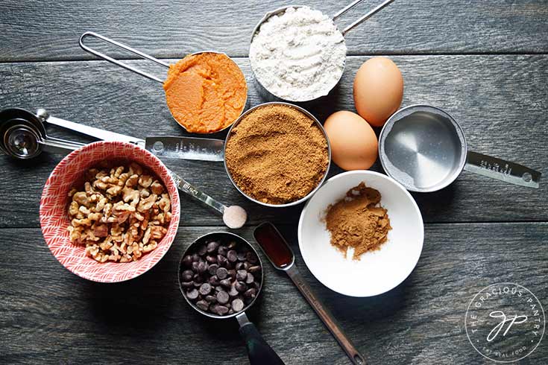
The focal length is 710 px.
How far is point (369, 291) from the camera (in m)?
0.61
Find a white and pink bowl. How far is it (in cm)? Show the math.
Pixel: (61, 214)
Opposite edges: (91, 278), (107, 141)
Span in the image = sqrt((107 - 91)^2 + (278 - 141)^2) = 138 px
Real span ≈ 11.2 cm
Distance from the camera = focal length * real span / span in the image = 710 * 11.2 / 138 = 57.6 cm
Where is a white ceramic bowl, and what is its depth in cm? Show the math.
Pixel: (370, 263)
Opposite edges: (303, 257), (422, 220)
Span in the image = sqrt((422 - 303)^2 + (257 - 220)^2) = 125 px
Real span ≈ 10.8 cm
Distance from the camera = focal length * real span / span in the image = 710 * 10.8 / 125 = 61.3 cm
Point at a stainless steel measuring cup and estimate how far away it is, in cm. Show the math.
Pixel: (136, 69)
Opposite edges: (80, 36), (243, 109)
Span in the image = sqrt((243 - 80)^2 + (109 - 36)^2) = 179 px
Real span ≈ 15.2 cm
Distance from the camera = focal length * real span / span in the image = 710 * 15.2 / 179 = 60.3 cm
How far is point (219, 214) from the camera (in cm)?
62.1
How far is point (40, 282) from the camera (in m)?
0.62
